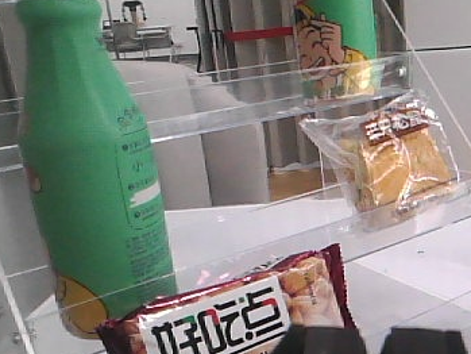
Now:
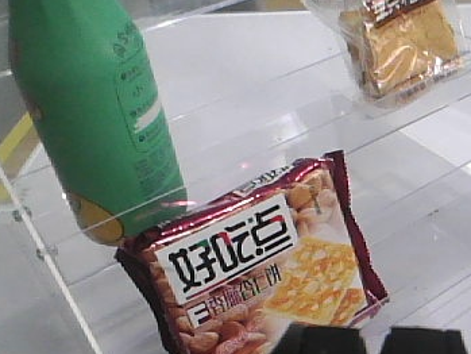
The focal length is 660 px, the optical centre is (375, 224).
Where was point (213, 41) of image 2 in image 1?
[220, 225]
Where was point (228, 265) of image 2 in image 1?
[215, 347]
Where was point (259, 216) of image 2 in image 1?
[251, 297]
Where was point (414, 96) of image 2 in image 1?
[410, 214]
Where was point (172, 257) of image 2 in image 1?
[155, 330]
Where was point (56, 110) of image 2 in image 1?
[54, 177]
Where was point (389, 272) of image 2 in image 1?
out of view
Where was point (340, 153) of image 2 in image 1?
[337, 246]
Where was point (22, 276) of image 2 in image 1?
out of view
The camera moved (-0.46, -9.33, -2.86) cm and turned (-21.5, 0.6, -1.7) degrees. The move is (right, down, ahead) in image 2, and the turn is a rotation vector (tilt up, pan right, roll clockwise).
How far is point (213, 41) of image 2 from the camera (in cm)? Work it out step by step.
In image 1: (220, 225)
Lens distortion: small
Without the rotation = (220, 225) rotated by (21.5, -0.6, 1.7) degrees = (205, -40)
Shift in y = -40 - 41 = -81 px
Pixels from centre = -40 - 224 = -264 px
Depth = (focal length * move down - pixels from centre * move ahead) / shift = (660 * (-9.33) - (-264) * (-2.86)) / (-81) = (-6157.8 - 755.04) / (-81) = -6912.84 / (-81) = 85.3 cm
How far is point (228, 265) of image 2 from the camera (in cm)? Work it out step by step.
In image 1: (215, 347)
Lens distortion: small
Without the rotation = (215, 347) rotated by (21.5, -0.6, 1.7) degrees = (207, 91)
Shift in y = 91 - 265 = -174 px
Pixels from centre = 91 - 224 = -133 px
Depth = (focal length * move down - pixels from centre * move ahead) / shift = (660 * (-9.33) - (-133) * (-2.86)) / (-174) = (-6157.8 - 380.38) / (-174) = -6538.18 / (-174) = 37.6 cm
